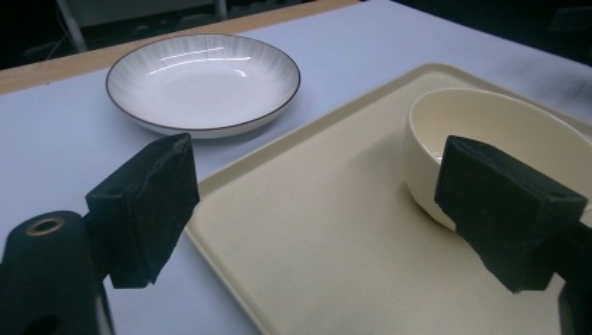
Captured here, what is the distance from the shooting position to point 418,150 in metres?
0.19

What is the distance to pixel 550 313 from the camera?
0.18 m

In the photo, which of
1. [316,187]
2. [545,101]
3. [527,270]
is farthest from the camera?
[545,101]

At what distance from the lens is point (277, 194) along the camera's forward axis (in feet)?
0.76

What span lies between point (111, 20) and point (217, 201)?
1646mm

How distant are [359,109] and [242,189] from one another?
15.8 centimetres

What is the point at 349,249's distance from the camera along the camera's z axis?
203mm

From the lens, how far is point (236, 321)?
16.7 cm

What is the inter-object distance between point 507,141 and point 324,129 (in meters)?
0.15

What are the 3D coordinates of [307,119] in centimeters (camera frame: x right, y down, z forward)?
(1.2, -4.9, 30.5)

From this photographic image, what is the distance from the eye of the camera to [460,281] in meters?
0.19

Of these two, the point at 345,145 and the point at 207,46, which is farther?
the point at 207,46

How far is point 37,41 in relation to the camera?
63.64 inches

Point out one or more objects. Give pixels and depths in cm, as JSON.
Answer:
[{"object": "plate", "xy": [203, 80], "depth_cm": 33.3}, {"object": "bowl", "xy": [489, 131], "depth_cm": 24.9}, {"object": "tray", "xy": [314, 231], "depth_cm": 21.1}]

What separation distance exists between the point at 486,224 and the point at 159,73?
336 mm

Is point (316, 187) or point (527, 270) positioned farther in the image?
point (316, 187)

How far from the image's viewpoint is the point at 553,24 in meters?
0.37

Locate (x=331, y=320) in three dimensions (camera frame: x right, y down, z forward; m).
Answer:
(0.020, 0.086, 0.169)
